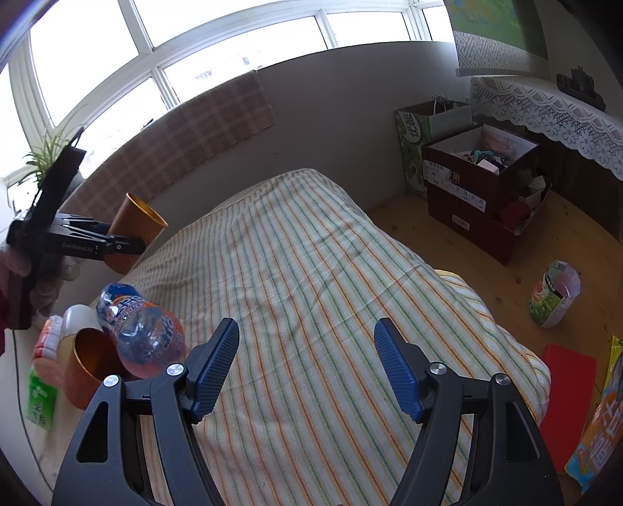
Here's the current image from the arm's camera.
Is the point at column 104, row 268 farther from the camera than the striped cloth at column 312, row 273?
Yes.
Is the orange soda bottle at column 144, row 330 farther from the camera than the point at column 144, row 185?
No.
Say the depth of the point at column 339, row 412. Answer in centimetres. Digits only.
11.4
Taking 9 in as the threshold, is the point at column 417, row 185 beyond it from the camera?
Yes.
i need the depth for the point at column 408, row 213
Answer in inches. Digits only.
22.9
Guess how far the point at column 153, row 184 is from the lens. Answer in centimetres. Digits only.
37.6
